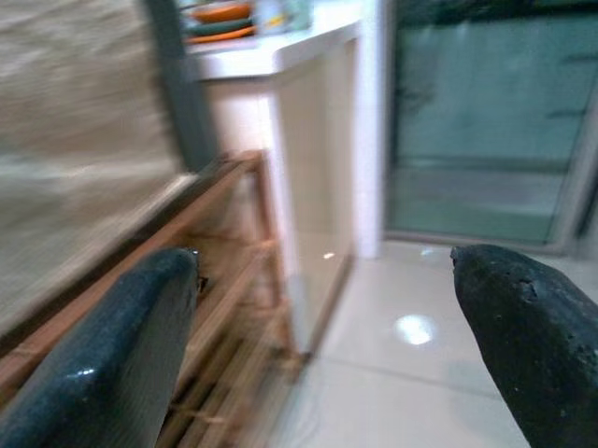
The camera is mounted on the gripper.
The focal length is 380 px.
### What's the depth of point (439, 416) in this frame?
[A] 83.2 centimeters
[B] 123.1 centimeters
[A] 83.2 centimeters

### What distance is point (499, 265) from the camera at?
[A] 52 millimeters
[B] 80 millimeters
[B] 80 millimeters

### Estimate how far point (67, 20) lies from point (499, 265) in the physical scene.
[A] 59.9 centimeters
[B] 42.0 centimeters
[B] 42.0 centimeters

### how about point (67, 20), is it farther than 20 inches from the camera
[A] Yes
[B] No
[B] No

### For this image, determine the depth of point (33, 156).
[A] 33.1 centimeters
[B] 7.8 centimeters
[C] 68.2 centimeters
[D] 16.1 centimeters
[A] 33.1 centimeters

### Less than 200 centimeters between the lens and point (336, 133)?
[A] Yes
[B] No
[A] Yes

